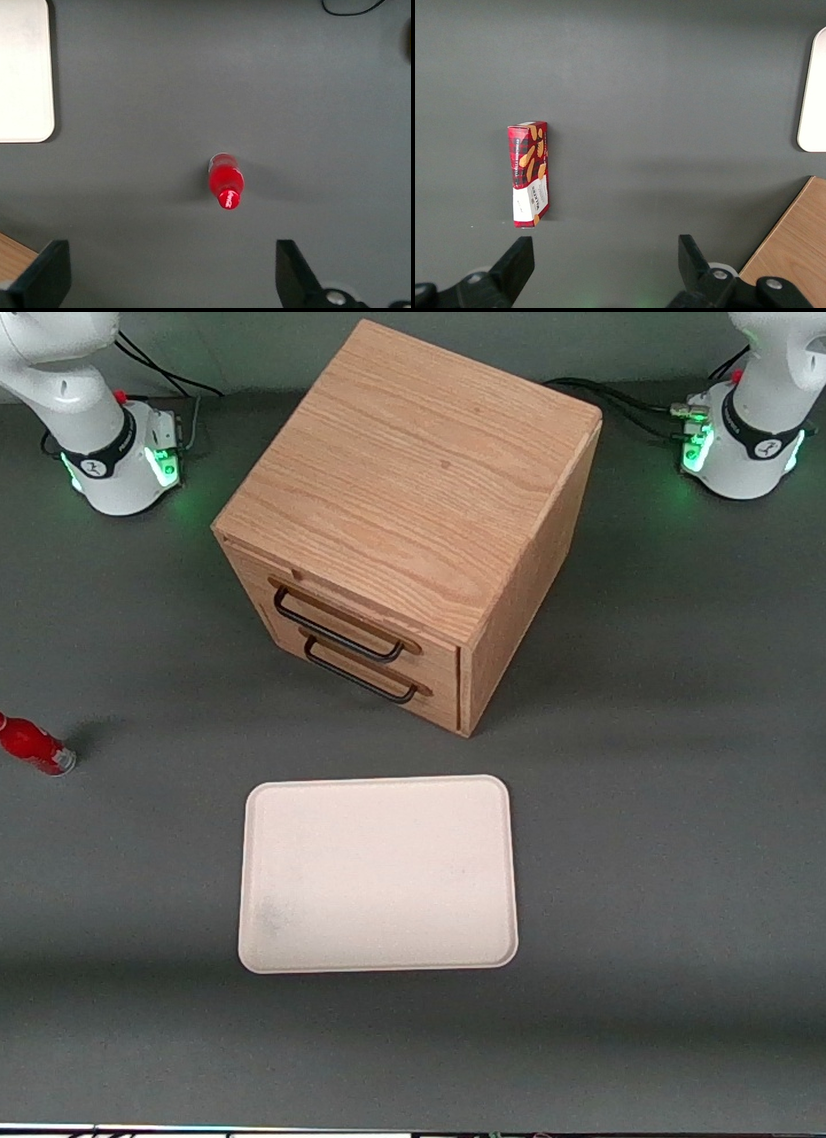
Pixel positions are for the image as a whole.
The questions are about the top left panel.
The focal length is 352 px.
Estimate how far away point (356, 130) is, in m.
0.61
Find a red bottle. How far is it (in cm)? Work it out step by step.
Pixel: (224, 181)
Opposite edges: (208, 181), (244, 181)
Size in pixels = 244 - 208 = 36 px
Real size ≈ 5.1 cm
Distance from the camera = focal length · real size / size in pixels = 352 · 5.1 / 36 = 49.9 cm
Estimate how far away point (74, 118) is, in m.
0.63
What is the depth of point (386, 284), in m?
0.64
